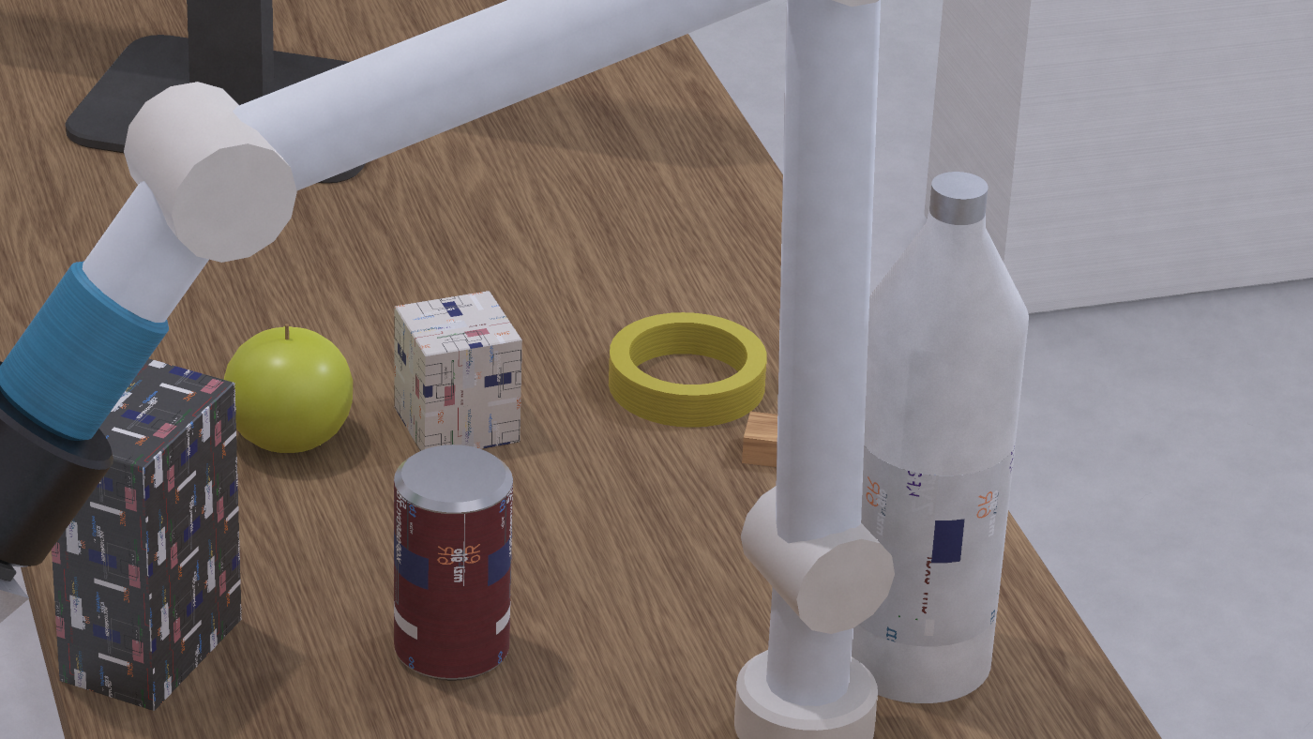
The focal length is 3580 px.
nearer the camera, the box @ (x=154, y=542) or the surface at (x=322, y=256) = box @ (x=154, y=542)
closer: the bottle @ (x=941, y=448) or the surface at (x=417, y=149) = bottle @ (x=941, y=448)
the surface at (x=339, y=177) vs the surface at (x=140, y=521) farther = surface at (x=339, y=177)
the surface at (x=578, y=492) distance from lens (meters) = 2.20
